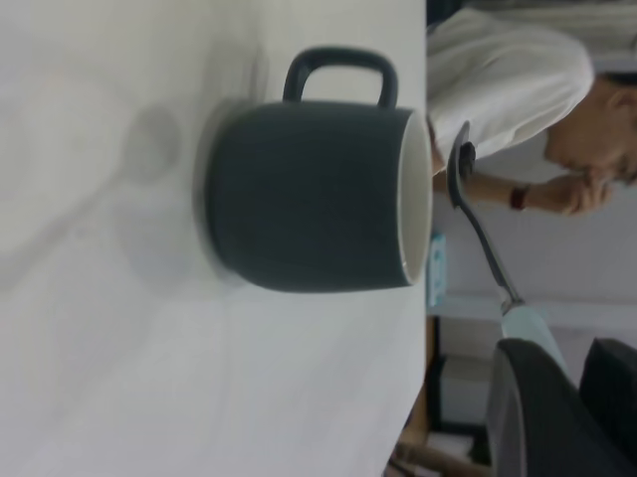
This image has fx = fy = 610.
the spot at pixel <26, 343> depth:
18.7 centimeters
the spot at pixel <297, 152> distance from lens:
25.5 centimeters
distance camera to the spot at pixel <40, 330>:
19.2 centimeters
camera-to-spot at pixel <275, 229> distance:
25.8 centimeters
